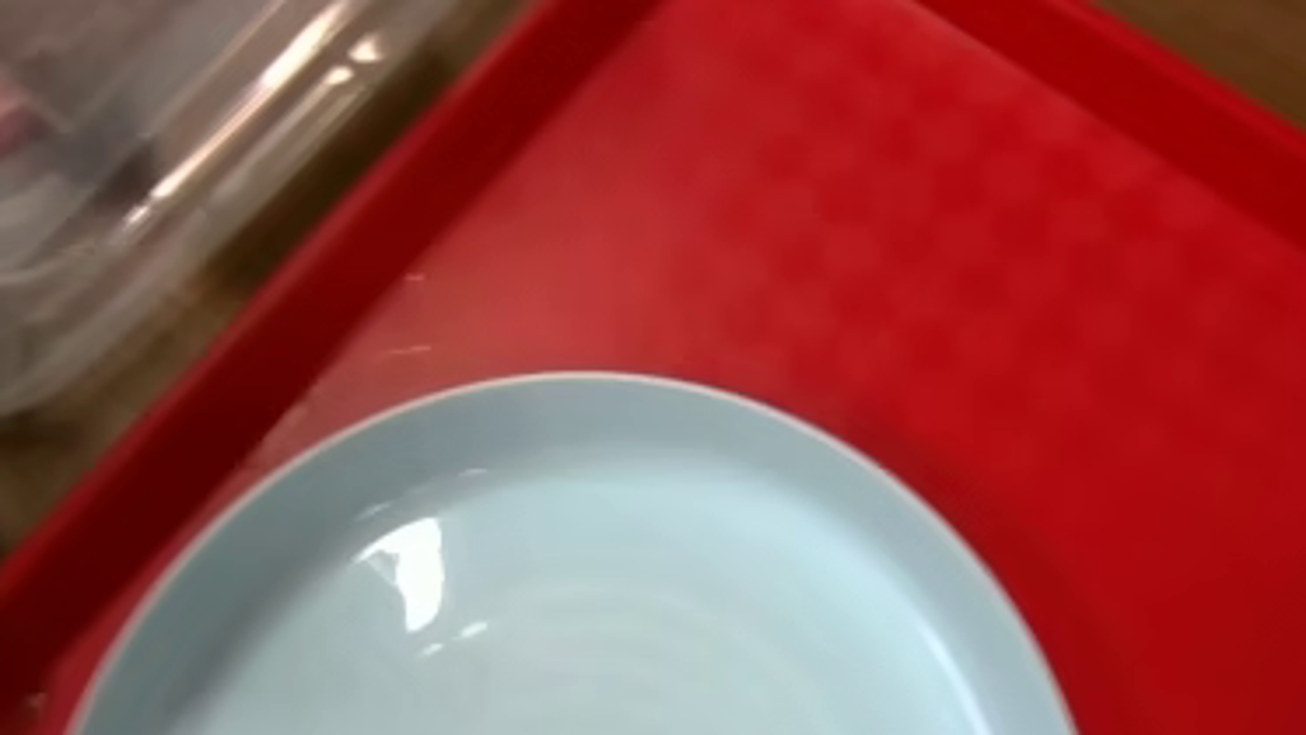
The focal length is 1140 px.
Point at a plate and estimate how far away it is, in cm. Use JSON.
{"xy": [582, 589], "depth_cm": 22.5}
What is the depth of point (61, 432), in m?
0.239
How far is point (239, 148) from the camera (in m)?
0.255
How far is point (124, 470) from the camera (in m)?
0.221
